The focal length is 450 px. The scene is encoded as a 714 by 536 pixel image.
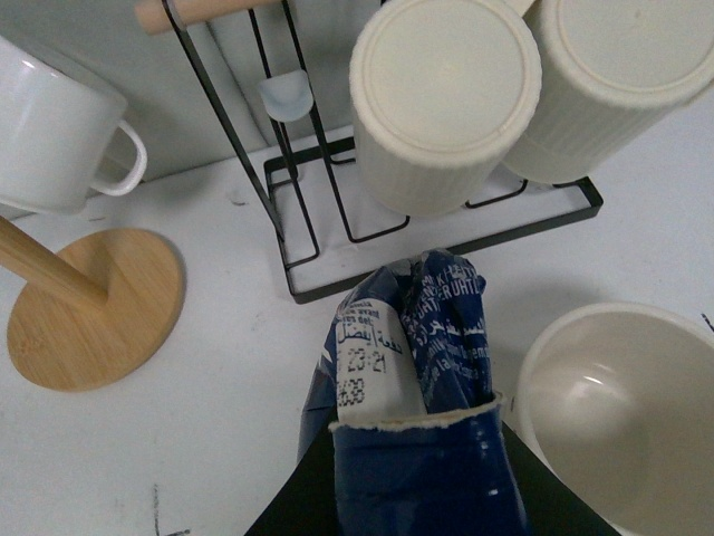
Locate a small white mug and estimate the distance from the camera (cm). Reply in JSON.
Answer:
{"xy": [56, 124], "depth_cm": 20.5}

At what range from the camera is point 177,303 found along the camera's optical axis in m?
0.310

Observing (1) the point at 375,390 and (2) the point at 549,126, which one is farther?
(2) the point at 549,126

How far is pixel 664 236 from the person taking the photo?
299mm

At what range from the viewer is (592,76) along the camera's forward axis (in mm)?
173

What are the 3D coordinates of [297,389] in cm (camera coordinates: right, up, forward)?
(-3.7, -7.1, 27.8)

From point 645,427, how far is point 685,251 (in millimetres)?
129

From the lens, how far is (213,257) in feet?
1.101

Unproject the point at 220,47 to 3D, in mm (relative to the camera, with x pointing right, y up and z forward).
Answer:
(-85, 142, 276)

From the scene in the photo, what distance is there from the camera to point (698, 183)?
1.039 ft

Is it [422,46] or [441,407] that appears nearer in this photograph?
[441,407]

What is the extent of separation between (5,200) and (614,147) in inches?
11.50

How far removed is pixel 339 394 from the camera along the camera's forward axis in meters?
0.065

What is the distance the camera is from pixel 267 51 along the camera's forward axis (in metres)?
0.264

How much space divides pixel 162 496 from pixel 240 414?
0.062m

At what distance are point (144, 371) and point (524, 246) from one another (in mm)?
273

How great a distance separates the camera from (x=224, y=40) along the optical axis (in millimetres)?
273
